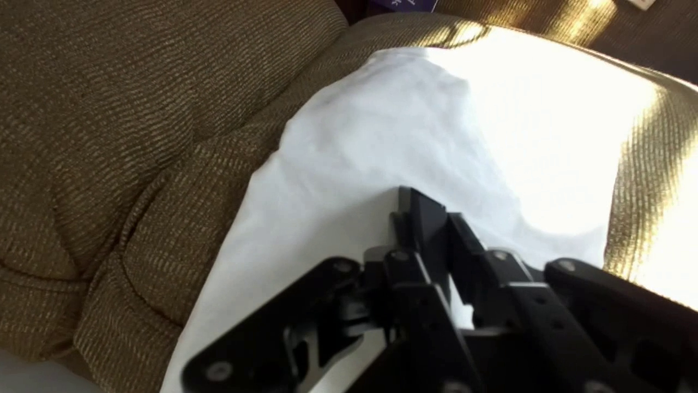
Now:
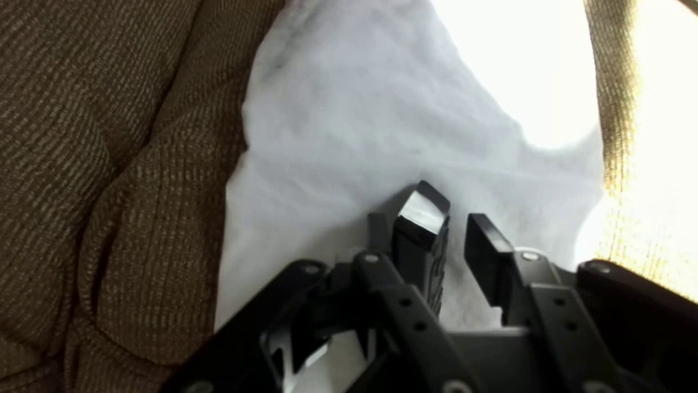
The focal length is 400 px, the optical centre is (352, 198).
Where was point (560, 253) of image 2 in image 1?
hidden
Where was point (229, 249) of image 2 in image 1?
[235, 222]
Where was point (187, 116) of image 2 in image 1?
[251, 125]
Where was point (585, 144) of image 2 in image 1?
[585, 237]
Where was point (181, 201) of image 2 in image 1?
[217, 179]
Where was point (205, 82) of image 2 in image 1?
[280, 111]
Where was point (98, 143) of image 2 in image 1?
[187, 134]
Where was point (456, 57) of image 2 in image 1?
[479, 130]
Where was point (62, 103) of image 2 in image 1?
[174, 98]
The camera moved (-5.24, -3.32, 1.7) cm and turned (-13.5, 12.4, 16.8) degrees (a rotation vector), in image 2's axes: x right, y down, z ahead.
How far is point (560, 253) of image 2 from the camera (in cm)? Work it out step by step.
In image 1: hidden, so can't triangulate
Depth by eye ≈ 19.8 cm
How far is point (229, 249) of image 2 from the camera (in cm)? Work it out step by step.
In image 1: (235, 222)
Lens distortion: small
With the camera's turn undone = (235, 222) rotated by (13.5, -12.4, -16.8) degrees = (132, 176)
Shift in x = 132 - 229 = -97 px
Pixels from centre = 132 - 352 = -220 px
Depth = (focal length × move right - pixels from centre × move ahead) / shift = (400 × (-5.24) - (-220) × 1.7) / (-97) = (-2096 - (-374)) / (-97) = -1722 / (-97) = 17.8 cm
